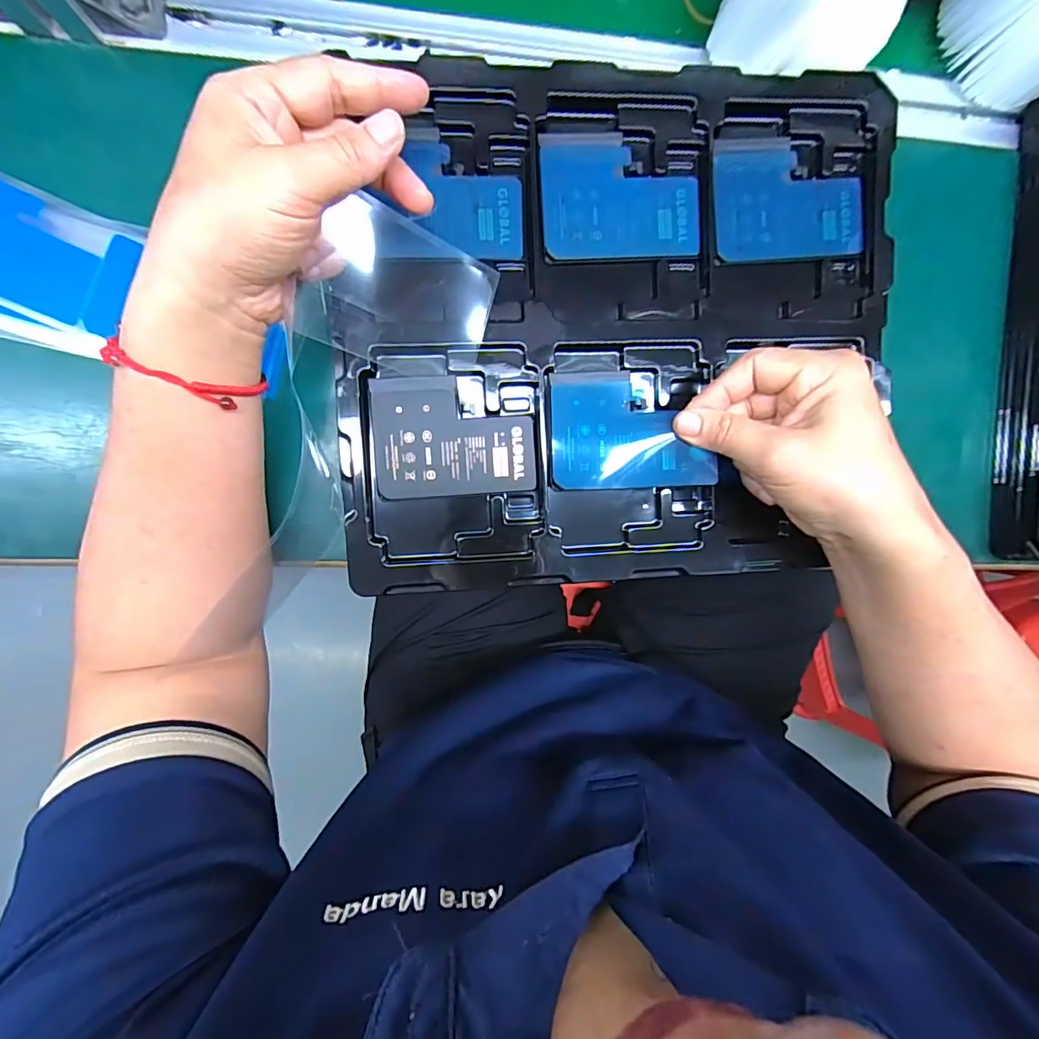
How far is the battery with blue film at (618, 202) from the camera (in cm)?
28.3
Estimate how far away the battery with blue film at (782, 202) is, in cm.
29.3
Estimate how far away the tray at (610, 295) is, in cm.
28.3
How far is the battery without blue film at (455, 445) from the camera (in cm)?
28.4
